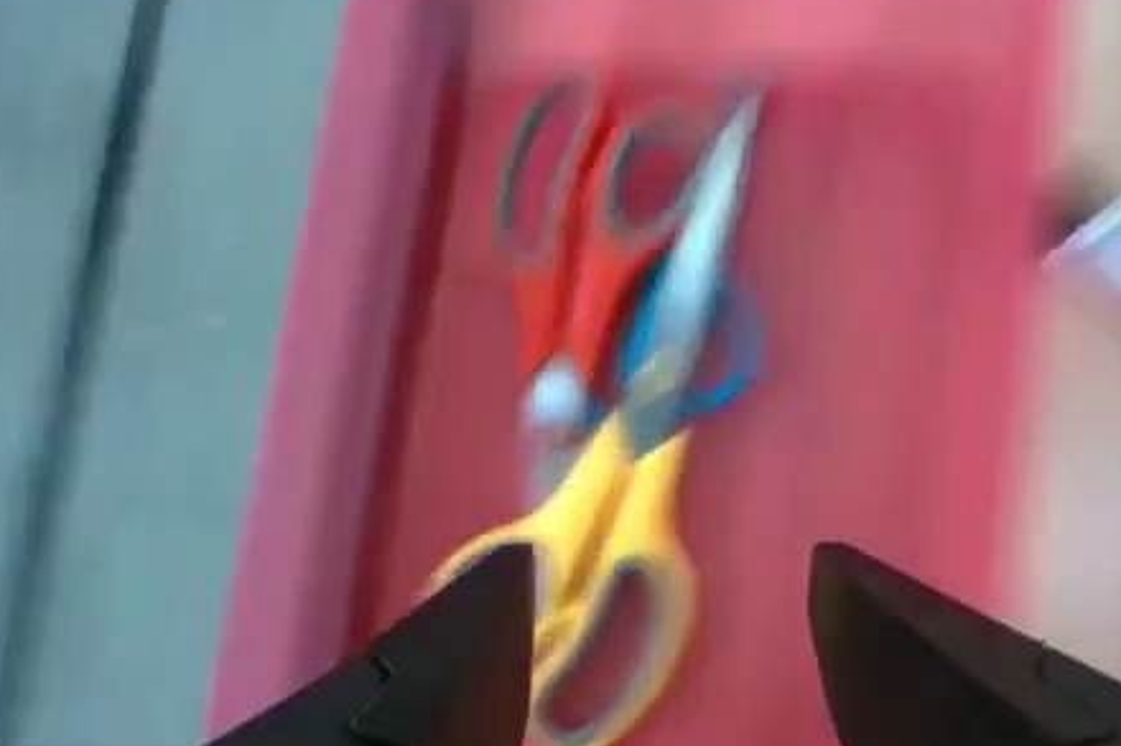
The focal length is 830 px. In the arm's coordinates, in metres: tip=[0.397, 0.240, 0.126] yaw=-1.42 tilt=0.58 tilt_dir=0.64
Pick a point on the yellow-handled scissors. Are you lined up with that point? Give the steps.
Yellow-handled scissors: pixel (584, 561)
Spot straight below the gripper: (778, 566)
Gap right in the picture ~ -0.053 m
Gap up in the picture ~ 0.001 m
Picture right, in the arm's axes = (cos(yaw), sin(yaw)) = (cos(-1.42), sin(-1.42)) = (0.150, -0.989)
Picture up, in the arm's axes = (-sin(yaw), cos(yaw)) = (0.989, 0.150)
Move = gap right * picture right + gap up * picture up = -0.053 * (0.150, -0.989) + 0.001 * (0.989, 0.150) = (-0.007, 0.053) m
Goal = tip + move = (0.397, 0.240) + (-0.007, 0.053) = (0.390, 0.293) m
Length of the move = sqrt((-0.007)**2 + 0.053**2) = 0.053 m
Lined up (within 0.02 m)? 0.053 >= 0.02, so no
